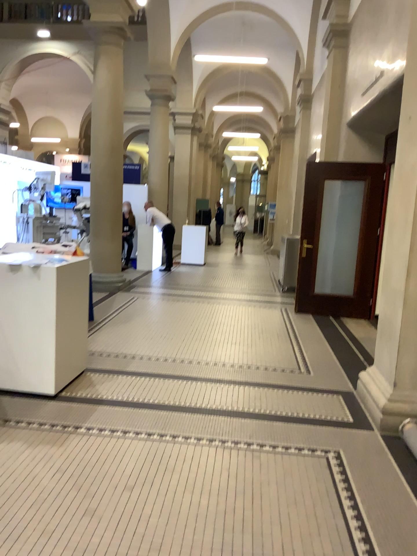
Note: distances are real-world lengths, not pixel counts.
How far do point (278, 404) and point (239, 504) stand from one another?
4.12 feet

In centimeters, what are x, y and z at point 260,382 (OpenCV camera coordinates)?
(45, 93, 388)

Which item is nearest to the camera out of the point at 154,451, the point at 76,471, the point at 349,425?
the point at 76,471

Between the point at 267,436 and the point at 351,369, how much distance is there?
1.48 metres

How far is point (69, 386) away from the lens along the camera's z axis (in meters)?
3.65

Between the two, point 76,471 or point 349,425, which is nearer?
point 76,471

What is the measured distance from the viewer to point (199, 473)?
2.55 m

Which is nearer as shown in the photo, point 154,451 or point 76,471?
point 76,471

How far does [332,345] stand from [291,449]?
2.14 meters

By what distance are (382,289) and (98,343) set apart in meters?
2.80

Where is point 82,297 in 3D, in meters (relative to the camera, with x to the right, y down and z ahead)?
(-1.05, 0.22, 3.88)

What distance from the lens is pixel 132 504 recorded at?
2.27 meters

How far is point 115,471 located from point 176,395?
3.56 ft

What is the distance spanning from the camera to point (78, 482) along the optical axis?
2416 millimetres

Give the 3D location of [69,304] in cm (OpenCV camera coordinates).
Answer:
(-109, 25, 365)

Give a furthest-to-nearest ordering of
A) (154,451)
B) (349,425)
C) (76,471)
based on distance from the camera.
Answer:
(349,425) → (154,451) → (76,471)

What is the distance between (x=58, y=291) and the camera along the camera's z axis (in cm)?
344

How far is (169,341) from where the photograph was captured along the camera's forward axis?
4996mm

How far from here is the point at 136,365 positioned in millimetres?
4188

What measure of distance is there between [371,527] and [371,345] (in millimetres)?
2709

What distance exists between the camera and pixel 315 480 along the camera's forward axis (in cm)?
255

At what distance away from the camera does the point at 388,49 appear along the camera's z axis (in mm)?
4293
